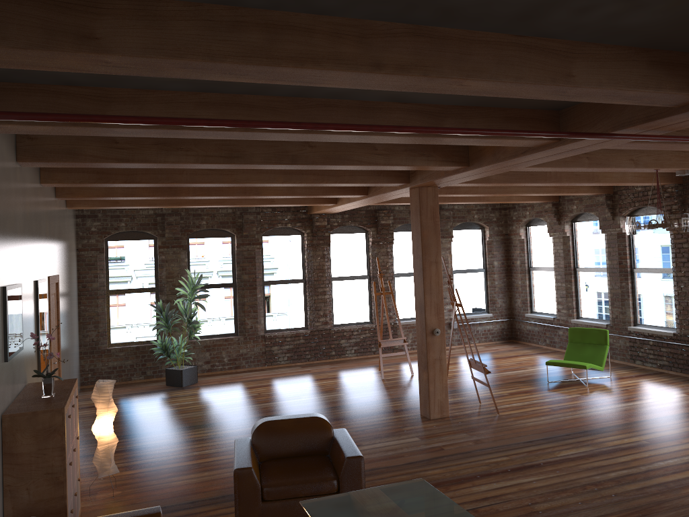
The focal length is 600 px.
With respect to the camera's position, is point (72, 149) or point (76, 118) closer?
point (76, 118)

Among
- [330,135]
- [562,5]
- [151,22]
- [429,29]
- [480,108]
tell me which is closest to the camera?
[151,22]

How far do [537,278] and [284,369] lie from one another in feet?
19.6

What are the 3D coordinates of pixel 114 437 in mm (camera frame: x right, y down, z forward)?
(-2243, 2019, 5819)

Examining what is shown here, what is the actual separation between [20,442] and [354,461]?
250 cm

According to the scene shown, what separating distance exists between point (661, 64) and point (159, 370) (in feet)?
33.1

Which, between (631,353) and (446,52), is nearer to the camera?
(446,52)

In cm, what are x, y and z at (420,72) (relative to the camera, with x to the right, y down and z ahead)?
(39, -81, 306)

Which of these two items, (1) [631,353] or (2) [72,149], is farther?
(1) [631,353]

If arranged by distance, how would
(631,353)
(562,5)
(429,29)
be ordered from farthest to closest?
(631,353) > (429,29) > (562,5)

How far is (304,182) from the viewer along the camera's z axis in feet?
24.3

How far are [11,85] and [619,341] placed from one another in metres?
10.6

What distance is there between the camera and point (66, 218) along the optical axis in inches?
364

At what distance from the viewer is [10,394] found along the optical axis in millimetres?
4507

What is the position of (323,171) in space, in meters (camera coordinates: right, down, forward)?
(-0.26, -0.75, 7.51)

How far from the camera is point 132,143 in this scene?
17.5ft

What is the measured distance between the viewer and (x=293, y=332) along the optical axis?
40.1 ft

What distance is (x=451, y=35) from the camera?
10.3 feet

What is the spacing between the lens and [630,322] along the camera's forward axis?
35.5 ft

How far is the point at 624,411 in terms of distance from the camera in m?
7.84

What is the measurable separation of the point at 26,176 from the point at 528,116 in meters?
4.57

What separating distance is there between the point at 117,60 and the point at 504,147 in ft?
13.8

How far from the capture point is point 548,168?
6.99 meters
